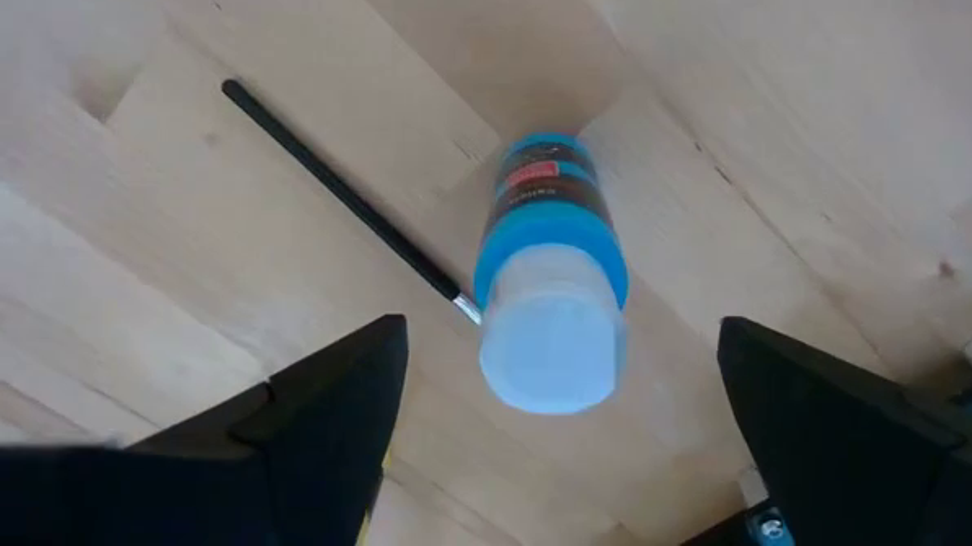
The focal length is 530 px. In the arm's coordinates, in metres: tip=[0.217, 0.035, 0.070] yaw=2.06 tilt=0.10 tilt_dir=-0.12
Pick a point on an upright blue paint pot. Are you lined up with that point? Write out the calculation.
Upright blue paint pot: at (548, 292)
Going straight down, the gripper lands at: (570, 338)
Offset right in the picture ~ -0.005 m
Offset up in the picture ~ 0.018 m
Picture right, in the arm's axes = (cos(yaw), sin(yaw)) = (cos(2.06), sin(2.06)) = (-0.470, 0.883)
Picture up, in the arm's axes = (-sin(yaw), cos(yaw)) = (-0.883, -0.470)
Move = offset right * picture right + offset up * picture up = -0.005 * (-0.470, 0.883) + 0.018 * (-0.883, -0.470) = (-0.014, -0.013) m
New position = tip + move = (0.217, 0.035) + (-0.014, -0.013) = (0.203, 0.022) m
Length of the move = sqrt((-0.014)**2 + (-0.013)**2) = 0.019 m
Lined up (within 0.02 m)? 0.019 < 0.02, so yes
